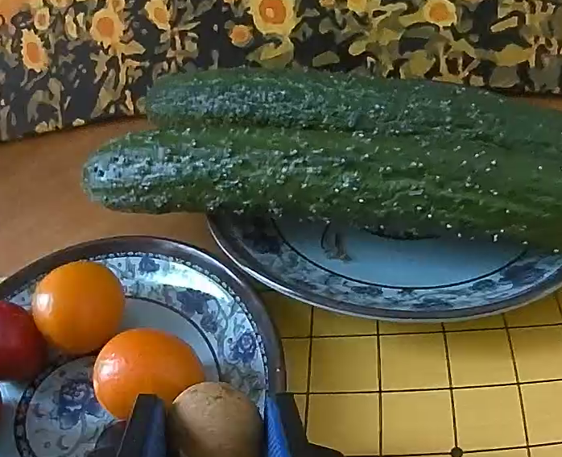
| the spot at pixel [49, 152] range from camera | 320 mm |
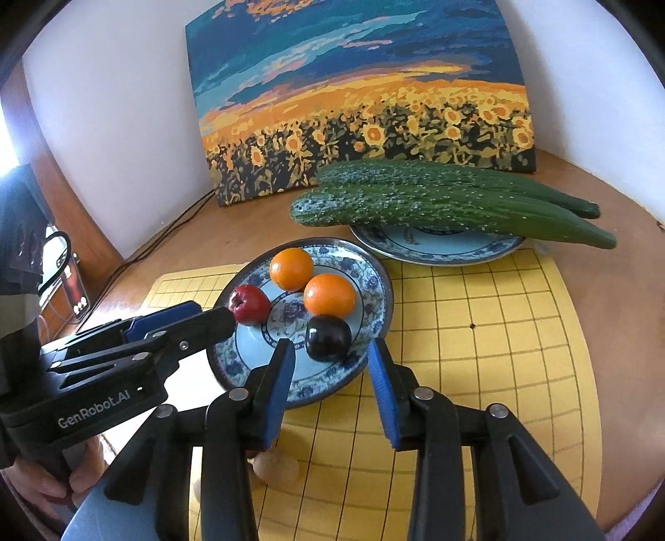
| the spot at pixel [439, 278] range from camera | 180 mm |
